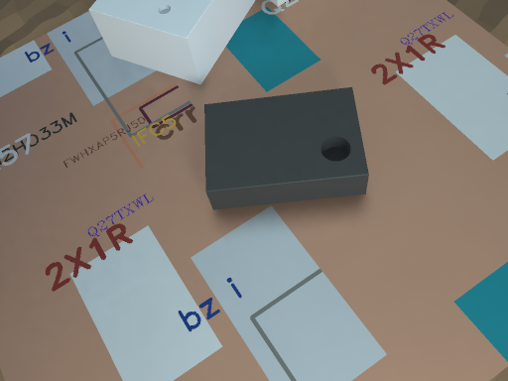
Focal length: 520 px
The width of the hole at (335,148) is 2.0cm.
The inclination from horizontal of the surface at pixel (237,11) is 90 deg.
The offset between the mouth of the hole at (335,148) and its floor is 1.4cm.
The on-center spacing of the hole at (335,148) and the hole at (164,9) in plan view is 17.2cm.
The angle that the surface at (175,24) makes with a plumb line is 90 deg.
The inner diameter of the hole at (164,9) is 1.0cm.
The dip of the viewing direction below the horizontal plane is 61 deg.
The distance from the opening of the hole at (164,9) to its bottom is 0.4cm.
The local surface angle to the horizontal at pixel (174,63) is 90 deg.
